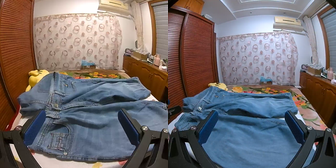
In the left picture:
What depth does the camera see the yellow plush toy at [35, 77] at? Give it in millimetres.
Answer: 930 mm
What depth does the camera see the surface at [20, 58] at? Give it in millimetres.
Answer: 775 mm
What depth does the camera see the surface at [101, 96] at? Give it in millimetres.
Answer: 367 mm
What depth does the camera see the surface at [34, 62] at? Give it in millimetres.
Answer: 1142 mm
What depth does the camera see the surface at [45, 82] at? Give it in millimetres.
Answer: 436 mm
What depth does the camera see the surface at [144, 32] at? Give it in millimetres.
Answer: 1476 mm
